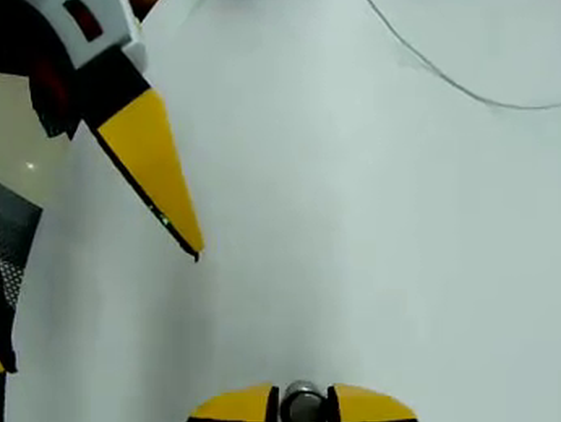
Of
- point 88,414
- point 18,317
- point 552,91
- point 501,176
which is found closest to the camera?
point 88,414

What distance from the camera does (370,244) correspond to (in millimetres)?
174

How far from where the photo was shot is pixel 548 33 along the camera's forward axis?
291 mm

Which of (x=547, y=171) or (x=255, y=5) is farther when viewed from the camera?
(x=255, y=5)

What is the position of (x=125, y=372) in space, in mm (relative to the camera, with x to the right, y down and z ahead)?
(-79, 80, 146)

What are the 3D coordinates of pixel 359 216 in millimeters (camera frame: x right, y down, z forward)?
(42, 3, 181)

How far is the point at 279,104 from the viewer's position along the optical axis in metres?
0.22

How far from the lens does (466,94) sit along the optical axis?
0.740ft

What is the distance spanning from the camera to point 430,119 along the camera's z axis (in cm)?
21.3

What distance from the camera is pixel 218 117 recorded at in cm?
21.6

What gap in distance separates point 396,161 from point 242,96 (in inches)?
4.37

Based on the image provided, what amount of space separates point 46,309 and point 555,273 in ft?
1.01

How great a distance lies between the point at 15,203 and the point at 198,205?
13.4 centimetres

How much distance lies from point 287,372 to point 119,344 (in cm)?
8.7

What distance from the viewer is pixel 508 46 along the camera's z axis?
10.38 inches

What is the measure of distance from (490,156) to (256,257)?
167 mm

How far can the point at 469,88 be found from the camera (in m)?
0.23

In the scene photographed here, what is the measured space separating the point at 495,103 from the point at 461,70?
0.04 meters

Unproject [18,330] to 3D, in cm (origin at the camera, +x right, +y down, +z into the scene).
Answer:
(-16.2, 6.9, 15.4)

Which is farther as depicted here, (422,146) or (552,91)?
(552,91)

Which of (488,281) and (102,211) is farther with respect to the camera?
(102,211)

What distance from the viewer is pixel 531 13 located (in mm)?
310

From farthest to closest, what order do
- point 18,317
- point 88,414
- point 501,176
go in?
point 501,176 → point 18,317 → point 88,414
